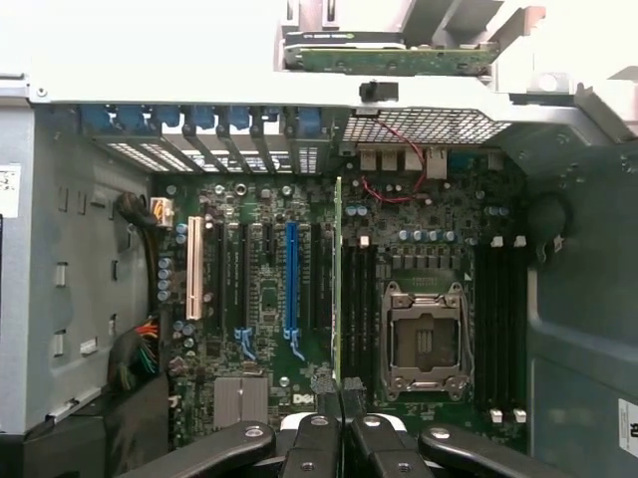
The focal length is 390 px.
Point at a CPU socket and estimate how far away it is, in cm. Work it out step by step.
Location: (422, 324)
Endpoints: (425, 294), (425, 390)
Apparent size = 390 − 294 = 96 px
Real size ≈ 8.3 cm
Distance from the camera = focal length × real size / apparent size = 390 × 8.3 / 96 = 33.7 cm
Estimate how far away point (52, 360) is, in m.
0.213
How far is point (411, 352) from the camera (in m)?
0.340
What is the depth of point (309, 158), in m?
0.283
